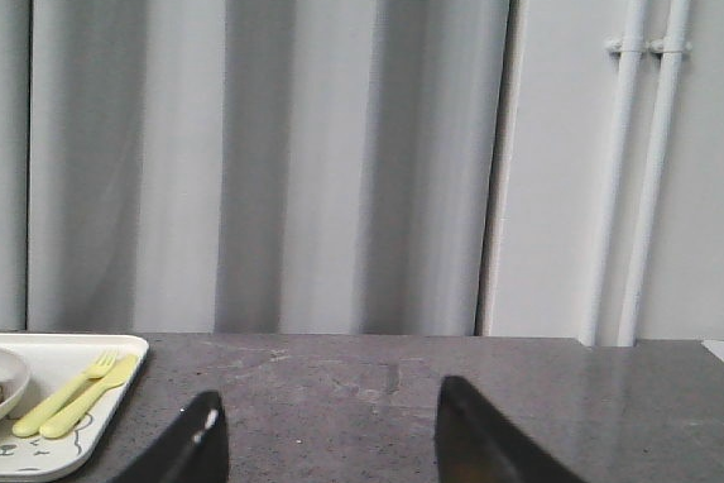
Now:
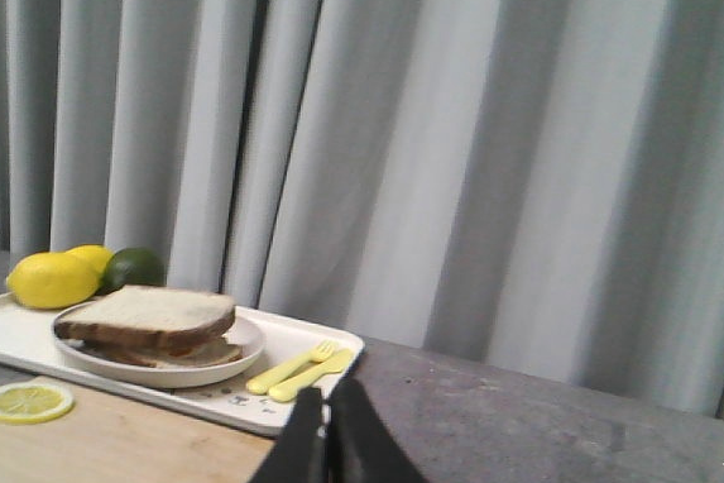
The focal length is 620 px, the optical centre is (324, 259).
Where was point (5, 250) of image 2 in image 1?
out of view
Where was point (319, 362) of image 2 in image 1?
[99, 378]
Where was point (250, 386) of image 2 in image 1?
[17, 429]
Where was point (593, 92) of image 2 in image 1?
[326, 57]
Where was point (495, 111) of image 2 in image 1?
[239, 85]
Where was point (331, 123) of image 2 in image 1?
[68, 114]
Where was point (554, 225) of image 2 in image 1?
[314, 189]
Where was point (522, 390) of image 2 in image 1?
[309, 351]
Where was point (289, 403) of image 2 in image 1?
[66, 437]
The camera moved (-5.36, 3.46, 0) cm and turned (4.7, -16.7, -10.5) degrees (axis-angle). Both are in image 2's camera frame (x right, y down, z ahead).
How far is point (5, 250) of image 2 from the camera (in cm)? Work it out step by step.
In image 1: out of view, so can't triangulate
Depth by eye ≈ 92.8 cm
